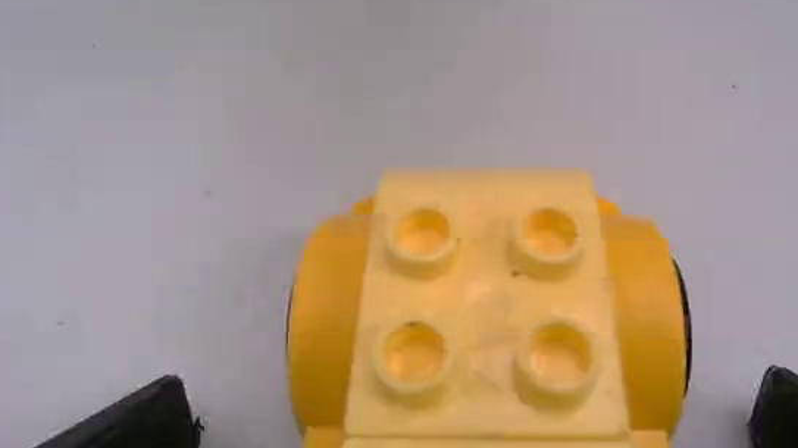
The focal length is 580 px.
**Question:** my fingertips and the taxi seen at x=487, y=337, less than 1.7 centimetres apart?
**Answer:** No

